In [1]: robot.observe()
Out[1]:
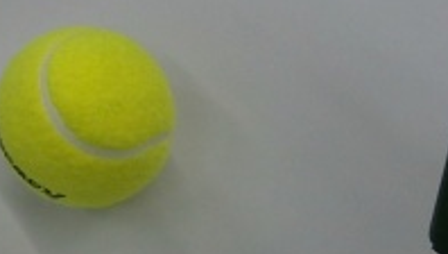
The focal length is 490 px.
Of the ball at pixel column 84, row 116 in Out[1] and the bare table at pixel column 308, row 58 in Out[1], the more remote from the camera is the bare table.
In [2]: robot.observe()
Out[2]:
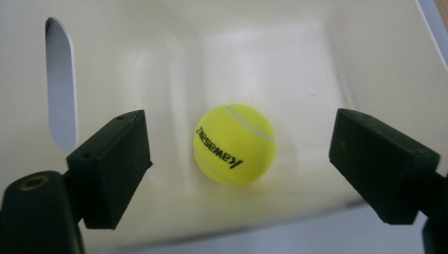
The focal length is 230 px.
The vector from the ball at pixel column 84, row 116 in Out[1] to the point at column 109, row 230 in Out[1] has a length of 2.4 inches.
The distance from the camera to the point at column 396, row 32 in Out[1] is 10.4 inches.
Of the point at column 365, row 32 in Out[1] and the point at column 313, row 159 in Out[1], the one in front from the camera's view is the point at column 313, row 159 in Out[1].
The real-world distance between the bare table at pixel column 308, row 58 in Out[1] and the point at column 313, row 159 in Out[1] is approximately 2.2 inches.
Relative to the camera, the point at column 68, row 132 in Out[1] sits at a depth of 6.0 inches.
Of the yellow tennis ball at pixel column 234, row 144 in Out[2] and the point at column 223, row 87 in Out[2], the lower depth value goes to the yellow tennis ball at pixel column 234, row 144 in Out[2].
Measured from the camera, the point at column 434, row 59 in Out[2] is 6.5 inches away.
